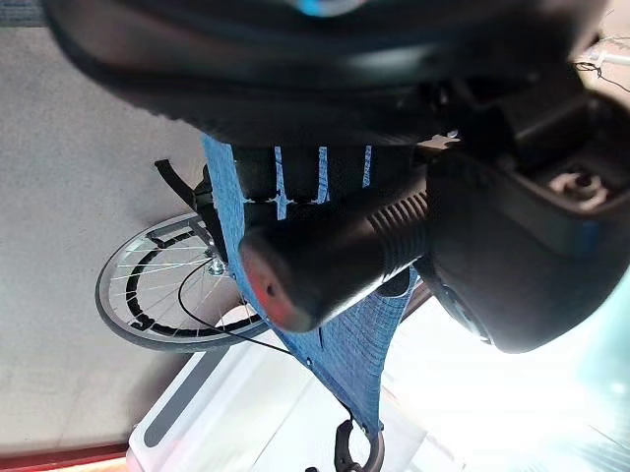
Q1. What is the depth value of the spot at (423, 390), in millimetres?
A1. The depth is 1483 mm.

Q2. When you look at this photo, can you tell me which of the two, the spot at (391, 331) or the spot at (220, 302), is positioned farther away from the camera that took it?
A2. The spot at (220, 302) sits farther back.

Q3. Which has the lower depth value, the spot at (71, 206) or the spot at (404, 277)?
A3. Closer: the spot at (404, 277)

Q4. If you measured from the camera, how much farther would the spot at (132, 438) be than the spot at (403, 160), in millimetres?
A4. by 1027 mm

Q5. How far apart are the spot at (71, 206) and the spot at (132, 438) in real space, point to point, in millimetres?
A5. I'd say 929 mm.

